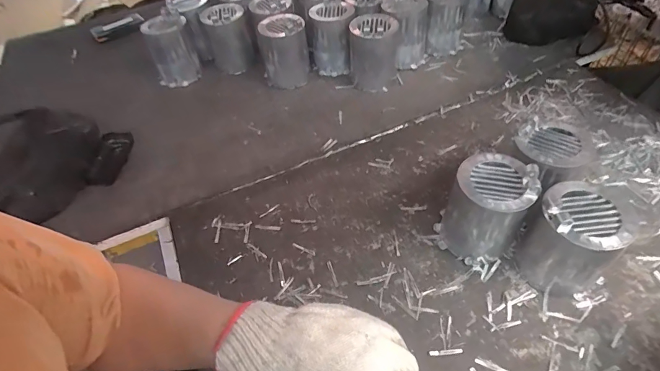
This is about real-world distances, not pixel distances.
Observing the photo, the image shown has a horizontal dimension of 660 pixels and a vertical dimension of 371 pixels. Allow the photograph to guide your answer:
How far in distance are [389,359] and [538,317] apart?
24.8cm

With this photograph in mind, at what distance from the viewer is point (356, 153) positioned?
63.2cm

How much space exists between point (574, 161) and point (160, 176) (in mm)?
597

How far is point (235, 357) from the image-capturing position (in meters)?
0.276

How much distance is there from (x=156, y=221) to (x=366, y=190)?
0.317 metres

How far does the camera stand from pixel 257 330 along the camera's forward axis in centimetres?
28.8

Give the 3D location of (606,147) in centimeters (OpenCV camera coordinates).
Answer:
(42.3, -5.8, 58.5)

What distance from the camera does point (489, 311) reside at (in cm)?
44.4

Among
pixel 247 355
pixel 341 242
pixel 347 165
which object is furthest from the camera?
pixel 347 165

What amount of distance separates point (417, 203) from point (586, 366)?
26.6 cm

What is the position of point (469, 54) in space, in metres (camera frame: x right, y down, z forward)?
(0.285, -0.267, 0.783)

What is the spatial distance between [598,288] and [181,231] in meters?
0.545

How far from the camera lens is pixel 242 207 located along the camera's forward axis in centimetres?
56.9

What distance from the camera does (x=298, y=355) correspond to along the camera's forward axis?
10.59 inches

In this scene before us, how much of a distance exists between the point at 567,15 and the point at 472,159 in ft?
1.613

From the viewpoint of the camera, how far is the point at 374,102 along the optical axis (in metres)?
0.714

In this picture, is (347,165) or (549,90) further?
(549,90)

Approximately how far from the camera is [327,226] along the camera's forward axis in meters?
0.543

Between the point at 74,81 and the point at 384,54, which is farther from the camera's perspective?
the point at 74,81

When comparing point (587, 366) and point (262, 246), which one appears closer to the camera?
point (587, 366)

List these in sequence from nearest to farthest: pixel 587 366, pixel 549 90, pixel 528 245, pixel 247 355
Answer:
pixel 247 355 → pixel 587 366 → pixel 528 245 → pixel 549 90

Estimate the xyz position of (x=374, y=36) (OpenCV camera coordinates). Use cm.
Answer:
(7.5, -25.2, 64.8)

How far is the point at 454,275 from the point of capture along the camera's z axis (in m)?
0.480
